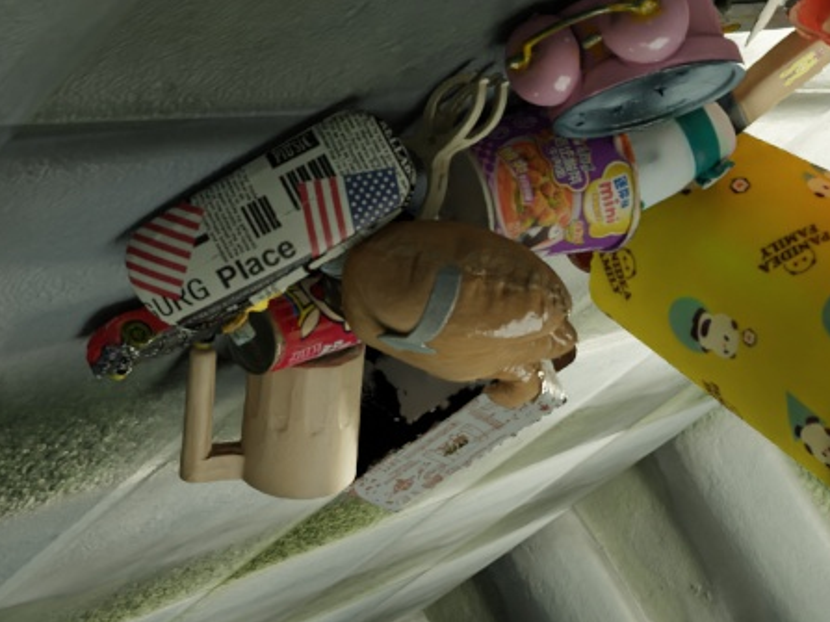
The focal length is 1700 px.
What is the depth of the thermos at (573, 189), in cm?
120.8
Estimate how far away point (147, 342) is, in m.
1.017
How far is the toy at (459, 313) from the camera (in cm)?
101.6
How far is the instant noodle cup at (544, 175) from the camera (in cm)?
106.6
